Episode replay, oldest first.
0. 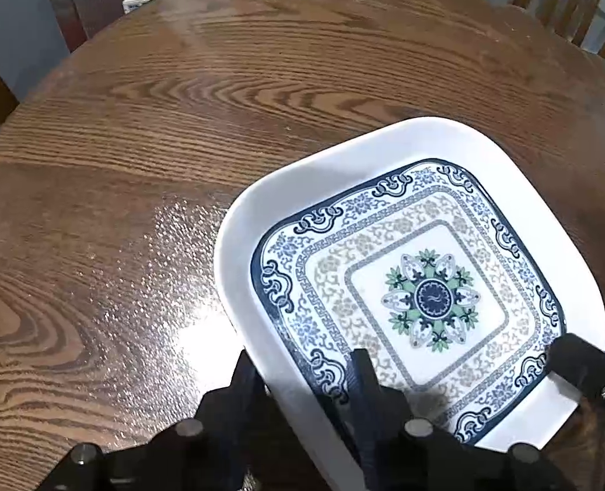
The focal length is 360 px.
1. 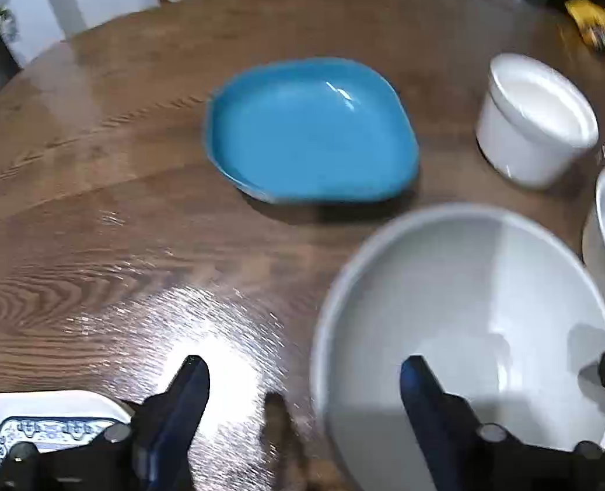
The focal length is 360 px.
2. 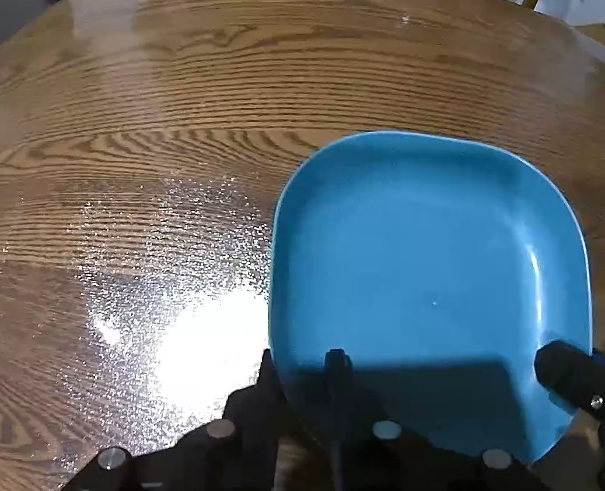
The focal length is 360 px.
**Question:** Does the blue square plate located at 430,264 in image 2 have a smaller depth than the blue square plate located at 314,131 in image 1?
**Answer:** yes

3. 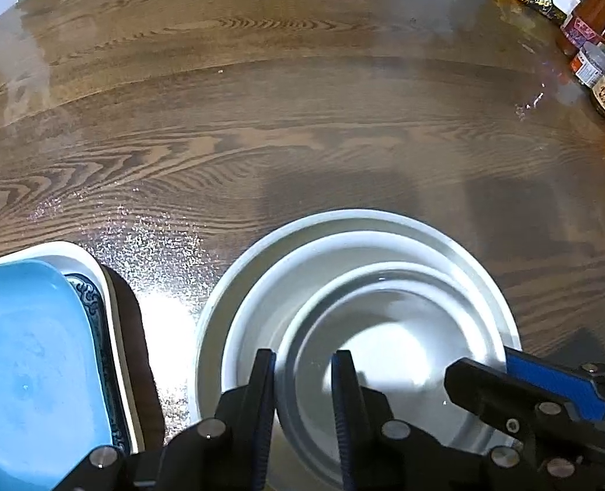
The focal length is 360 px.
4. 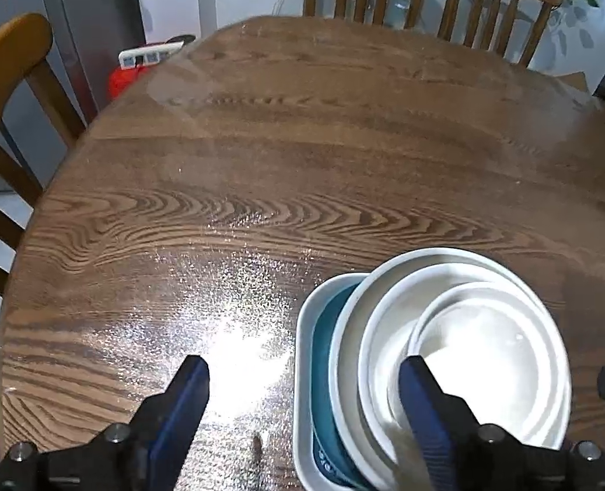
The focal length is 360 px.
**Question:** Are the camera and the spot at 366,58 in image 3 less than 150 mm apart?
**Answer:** no

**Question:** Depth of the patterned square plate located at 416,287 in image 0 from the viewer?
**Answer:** approx. 130 mm

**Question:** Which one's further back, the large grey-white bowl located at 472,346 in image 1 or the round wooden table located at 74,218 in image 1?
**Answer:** the round wooden table

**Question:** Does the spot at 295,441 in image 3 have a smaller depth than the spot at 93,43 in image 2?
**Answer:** yes

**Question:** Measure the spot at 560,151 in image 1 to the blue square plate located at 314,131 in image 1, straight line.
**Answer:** approx. 166 mm

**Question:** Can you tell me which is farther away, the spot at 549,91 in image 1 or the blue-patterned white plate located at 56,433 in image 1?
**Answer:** the spot at 549,91 in image 1

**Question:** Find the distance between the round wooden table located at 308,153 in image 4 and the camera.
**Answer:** approx. 316 mm

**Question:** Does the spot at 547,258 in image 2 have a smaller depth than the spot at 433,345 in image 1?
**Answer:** yes

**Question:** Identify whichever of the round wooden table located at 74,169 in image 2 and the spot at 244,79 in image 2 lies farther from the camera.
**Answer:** the spot at 244,79 in image 2

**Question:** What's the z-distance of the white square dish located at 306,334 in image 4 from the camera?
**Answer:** approx. 195 mm

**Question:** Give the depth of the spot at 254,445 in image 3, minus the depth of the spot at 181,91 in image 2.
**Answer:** -110 mm

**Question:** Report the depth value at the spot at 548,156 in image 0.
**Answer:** approx. 188 mm

